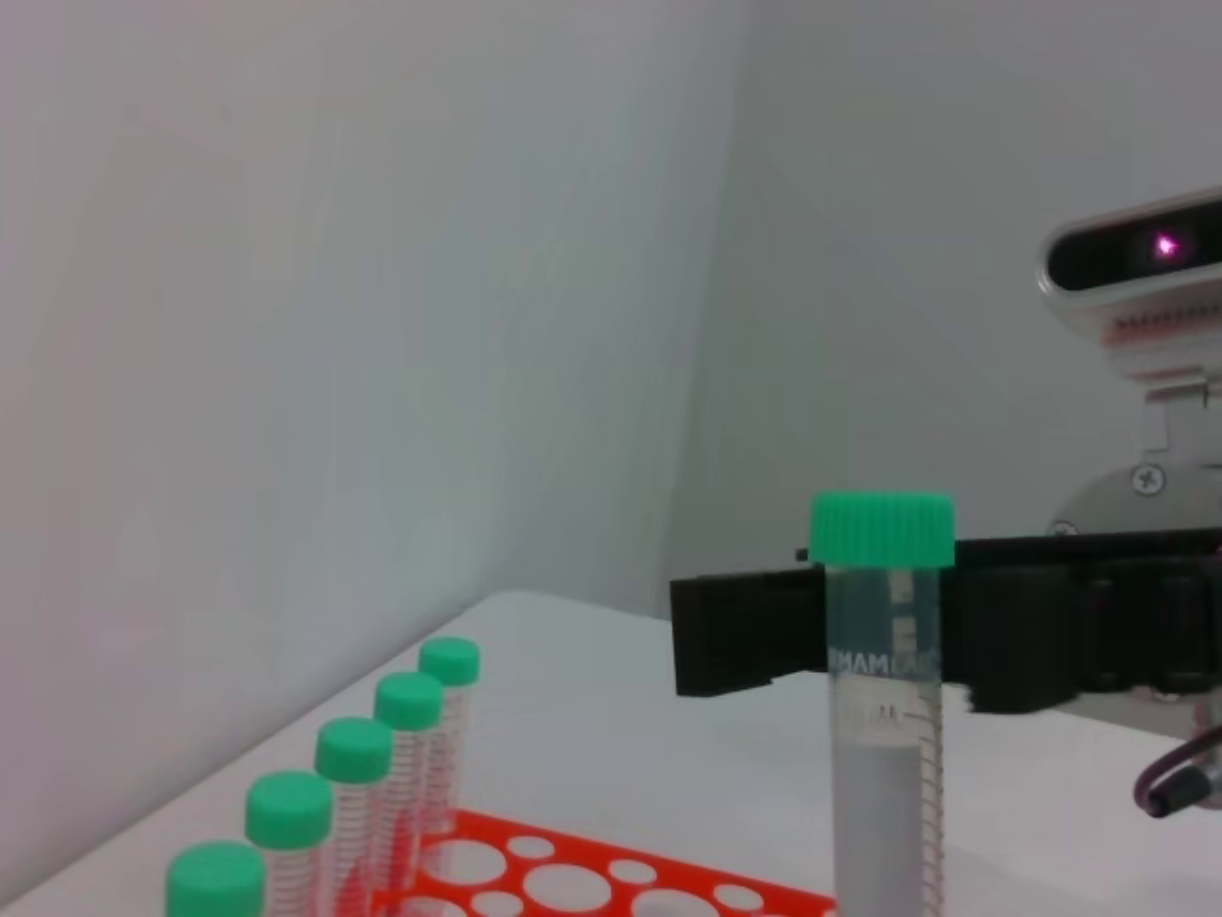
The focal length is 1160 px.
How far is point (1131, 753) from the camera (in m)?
0.712
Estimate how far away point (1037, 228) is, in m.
0.976
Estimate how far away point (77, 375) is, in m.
0.427
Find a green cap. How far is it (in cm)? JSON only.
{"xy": [214, 879], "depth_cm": 26.8}
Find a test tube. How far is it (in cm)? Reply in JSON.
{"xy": [354, 744], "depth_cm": 34.2}
